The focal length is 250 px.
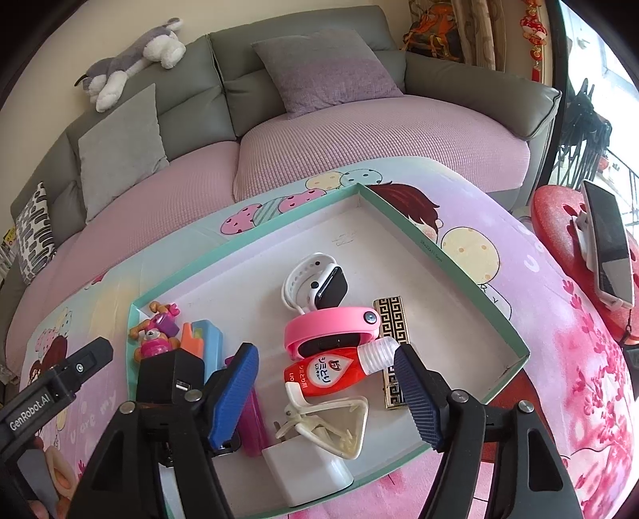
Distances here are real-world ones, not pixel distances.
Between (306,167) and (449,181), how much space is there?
0.24 meters

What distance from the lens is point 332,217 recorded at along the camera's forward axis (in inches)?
10.26

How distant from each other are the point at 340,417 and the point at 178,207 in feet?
1.53

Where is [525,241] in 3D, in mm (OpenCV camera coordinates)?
(215, -44, 194)

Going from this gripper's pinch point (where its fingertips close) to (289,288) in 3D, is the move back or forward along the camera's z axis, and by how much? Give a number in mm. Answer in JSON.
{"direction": "forward", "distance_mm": 67}

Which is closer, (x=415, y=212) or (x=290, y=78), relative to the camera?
(x=415, y=212)

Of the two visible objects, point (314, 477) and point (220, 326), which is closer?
point (314, 477)

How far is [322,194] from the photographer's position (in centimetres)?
29.7

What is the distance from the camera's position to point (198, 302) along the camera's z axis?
0.23 m

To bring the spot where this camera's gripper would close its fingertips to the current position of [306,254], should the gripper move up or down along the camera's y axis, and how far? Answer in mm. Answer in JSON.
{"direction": "up", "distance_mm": 64}

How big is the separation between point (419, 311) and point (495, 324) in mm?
62

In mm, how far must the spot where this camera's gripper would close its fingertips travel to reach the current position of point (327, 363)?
19

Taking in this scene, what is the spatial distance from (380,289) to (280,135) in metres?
0.50

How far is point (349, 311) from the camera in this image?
138mm

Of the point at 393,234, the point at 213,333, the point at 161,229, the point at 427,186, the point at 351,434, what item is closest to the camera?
the point at 351,434

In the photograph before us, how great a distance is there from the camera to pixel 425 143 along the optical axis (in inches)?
16.13

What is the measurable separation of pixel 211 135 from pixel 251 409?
2.936 ft

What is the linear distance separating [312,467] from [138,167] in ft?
2.90

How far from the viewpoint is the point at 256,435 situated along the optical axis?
0.454 feet

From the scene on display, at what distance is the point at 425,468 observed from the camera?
114mm

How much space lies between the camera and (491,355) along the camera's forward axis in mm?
145

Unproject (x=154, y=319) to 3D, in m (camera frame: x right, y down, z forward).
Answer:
(-0.165, 0.036, 0.197)

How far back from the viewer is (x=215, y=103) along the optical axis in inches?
25.79

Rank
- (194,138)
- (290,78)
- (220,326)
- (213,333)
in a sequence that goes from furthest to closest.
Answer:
(194,138)
(290,78)
(220,326)
(213,333)

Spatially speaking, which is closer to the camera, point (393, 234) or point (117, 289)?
point (393, 234)

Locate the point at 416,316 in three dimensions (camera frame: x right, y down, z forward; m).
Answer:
(0.071, 0.026, 0.178)

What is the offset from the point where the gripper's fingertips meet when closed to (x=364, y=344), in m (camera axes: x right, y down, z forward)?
(0.023, 0.002, 0.016)
